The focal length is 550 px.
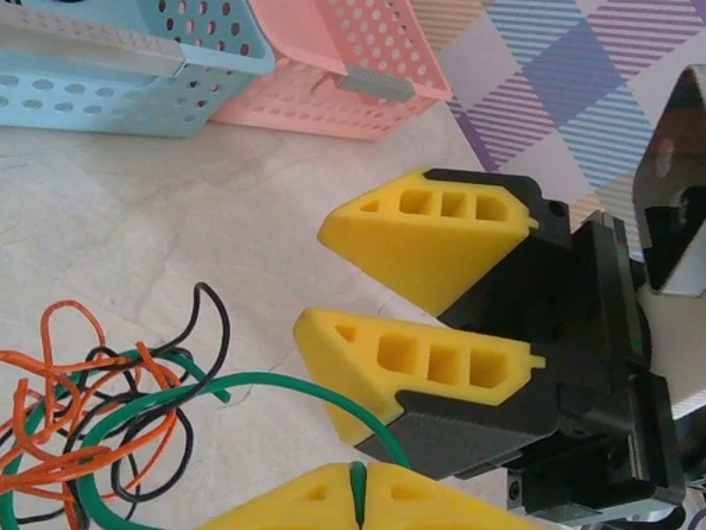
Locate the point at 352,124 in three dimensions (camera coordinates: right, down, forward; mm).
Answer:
(-1, -114, 453)

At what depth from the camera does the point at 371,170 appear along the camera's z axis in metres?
0.486

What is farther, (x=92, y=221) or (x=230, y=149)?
(x=230, y=149)

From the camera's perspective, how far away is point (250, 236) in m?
0.354

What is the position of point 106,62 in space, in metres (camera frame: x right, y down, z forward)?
(-0.107, -0.088, 0.240)

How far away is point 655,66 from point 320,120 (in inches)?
16.06

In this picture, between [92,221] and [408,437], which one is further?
[92,221]

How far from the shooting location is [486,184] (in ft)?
0.581

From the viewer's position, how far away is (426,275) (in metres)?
0.188

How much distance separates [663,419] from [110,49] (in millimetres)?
245

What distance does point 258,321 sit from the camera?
1.071 feet

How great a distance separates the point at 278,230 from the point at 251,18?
5.12 inches

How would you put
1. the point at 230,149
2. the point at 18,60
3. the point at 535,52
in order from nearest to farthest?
the point at 18,60, the point at 230,149, the point at 535,52

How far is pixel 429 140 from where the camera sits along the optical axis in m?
0.589

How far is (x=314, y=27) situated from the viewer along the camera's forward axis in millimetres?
525

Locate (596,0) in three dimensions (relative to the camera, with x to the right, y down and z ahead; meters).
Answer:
(0.273, -0.296, 0.621)

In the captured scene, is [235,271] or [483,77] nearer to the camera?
[235,271]

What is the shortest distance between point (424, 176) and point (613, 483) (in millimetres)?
104

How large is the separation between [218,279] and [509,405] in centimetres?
22.4

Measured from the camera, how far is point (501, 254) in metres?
0.175

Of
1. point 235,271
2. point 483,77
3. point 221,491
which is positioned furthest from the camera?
point 483,77

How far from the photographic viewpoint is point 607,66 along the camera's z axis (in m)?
0.627

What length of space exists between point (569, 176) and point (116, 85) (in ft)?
1.823
